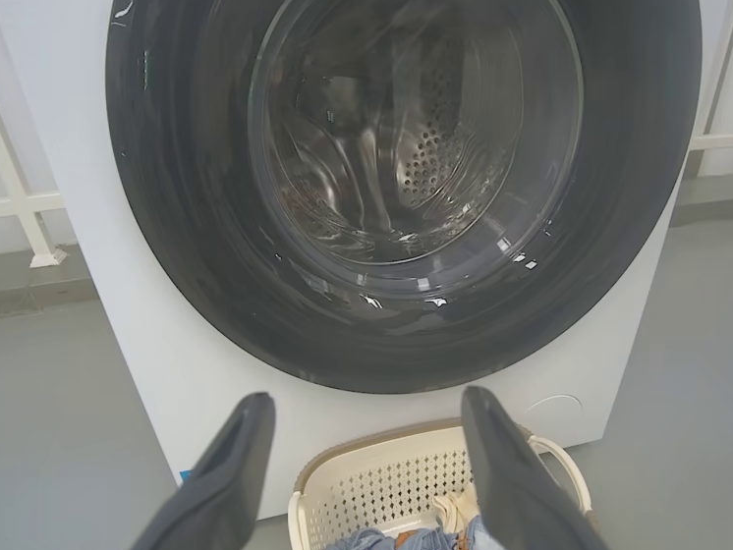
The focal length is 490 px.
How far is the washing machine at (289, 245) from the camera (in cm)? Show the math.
Real span: about 56.6 cm
Edges: (81, 245), (660, 245)
Apparent span = 660 - 81 = 579 px
Distance = focal length * real span / apparent span = 490 * 56.6 / 579 = 47.9 cm
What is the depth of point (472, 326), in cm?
48.0
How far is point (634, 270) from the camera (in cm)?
54.3
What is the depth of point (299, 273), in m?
0.433
